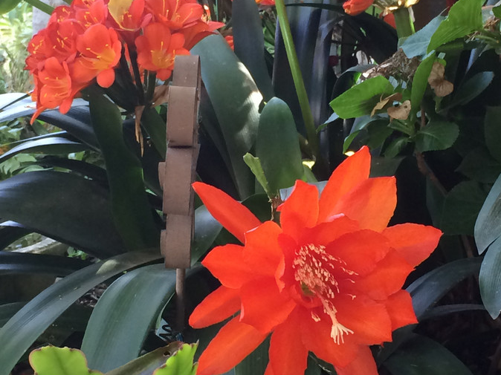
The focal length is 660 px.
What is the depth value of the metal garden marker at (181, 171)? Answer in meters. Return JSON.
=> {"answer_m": 0.455}
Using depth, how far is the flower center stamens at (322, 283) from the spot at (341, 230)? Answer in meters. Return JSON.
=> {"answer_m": 0.035}
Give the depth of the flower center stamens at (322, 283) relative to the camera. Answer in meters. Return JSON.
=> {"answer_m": 0.384}
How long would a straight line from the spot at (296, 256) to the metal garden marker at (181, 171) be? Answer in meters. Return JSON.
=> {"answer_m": 0.119}
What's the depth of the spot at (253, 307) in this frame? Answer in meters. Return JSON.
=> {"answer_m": 0.363}
